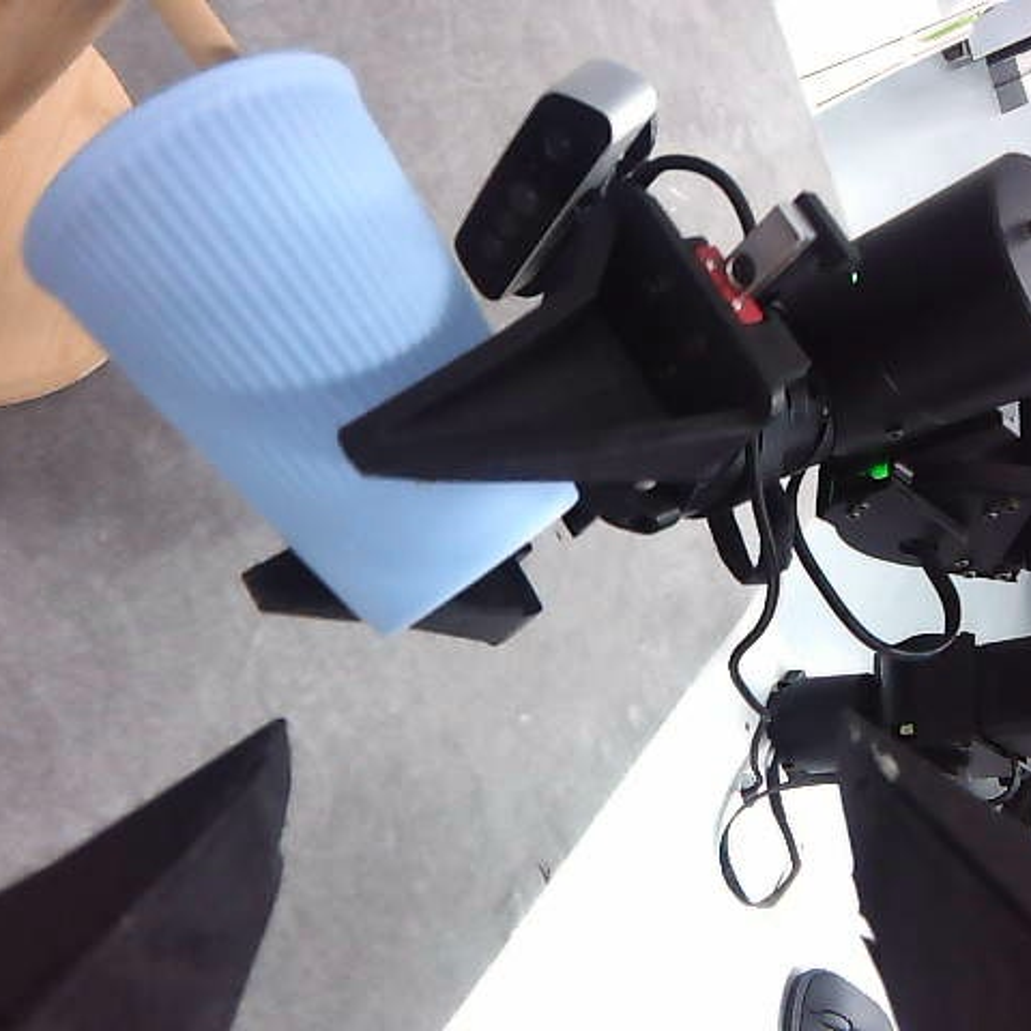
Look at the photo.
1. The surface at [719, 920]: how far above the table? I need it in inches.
0.0
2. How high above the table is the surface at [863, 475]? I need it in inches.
8.3
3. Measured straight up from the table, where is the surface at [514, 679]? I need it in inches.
0.0
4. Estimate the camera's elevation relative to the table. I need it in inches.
12.8
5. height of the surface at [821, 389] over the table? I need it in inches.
8.6
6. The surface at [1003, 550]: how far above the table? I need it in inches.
9.1
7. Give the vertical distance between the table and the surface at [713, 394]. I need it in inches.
8.9
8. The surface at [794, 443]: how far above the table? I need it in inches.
8.4
